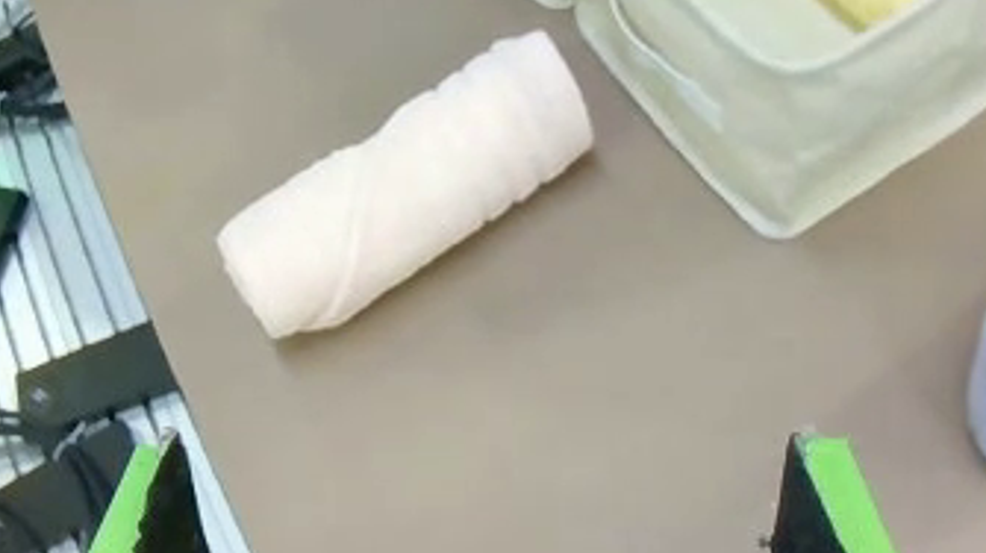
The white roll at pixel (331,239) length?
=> about 0.214m
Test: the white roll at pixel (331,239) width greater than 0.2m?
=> no
